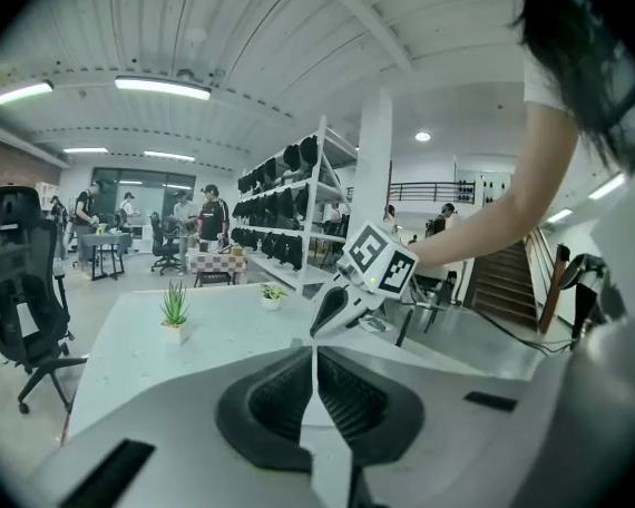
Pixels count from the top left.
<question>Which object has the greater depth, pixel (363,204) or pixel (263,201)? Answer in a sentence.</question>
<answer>Out of pixel (363,204) and pixel (263,201), the one further from the camera is pixel (263,201).</answer>
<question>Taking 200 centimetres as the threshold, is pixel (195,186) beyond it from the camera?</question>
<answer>Yep.</answer>
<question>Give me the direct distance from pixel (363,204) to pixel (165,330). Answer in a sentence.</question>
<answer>A string stretched from pixel (363,204) to pixel (165,330) would measure 156 centimetres.</answer>
